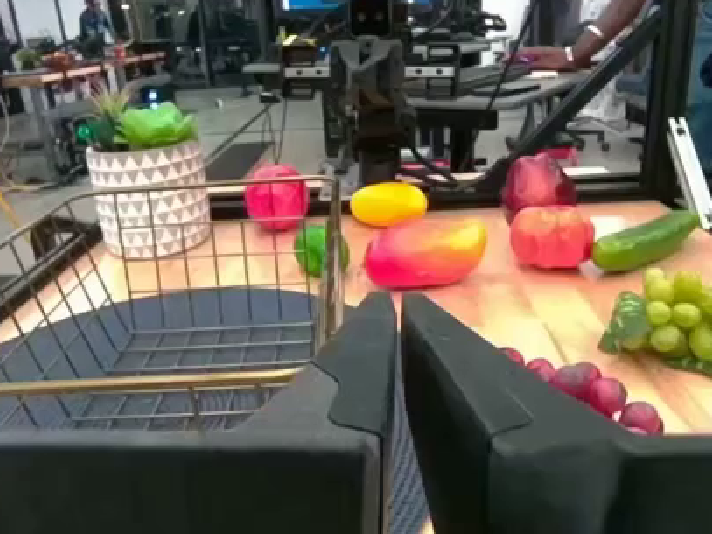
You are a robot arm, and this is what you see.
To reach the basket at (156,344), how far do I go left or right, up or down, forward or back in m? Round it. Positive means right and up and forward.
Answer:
[-0.17, -0.20, 0.31]
